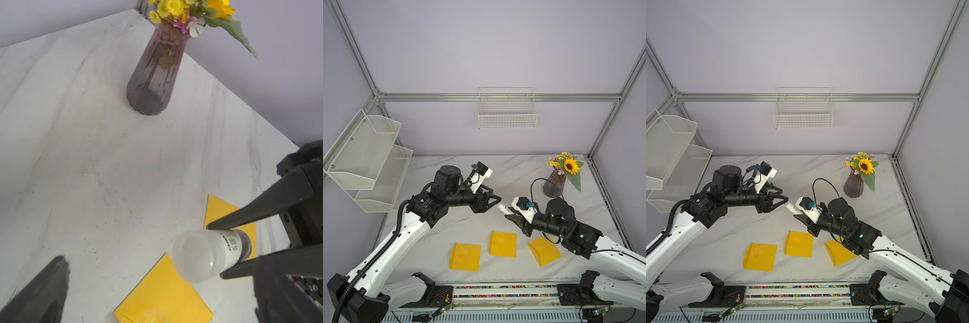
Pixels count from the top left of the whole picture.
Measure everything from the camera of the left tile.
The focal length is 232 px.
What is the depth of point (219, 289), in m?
0.381
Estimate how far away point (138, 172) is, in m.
0.450
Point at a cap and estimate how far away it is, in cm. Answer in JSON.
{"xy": [194, 256], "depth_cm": 13.2}
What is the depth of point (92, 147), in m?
0.445
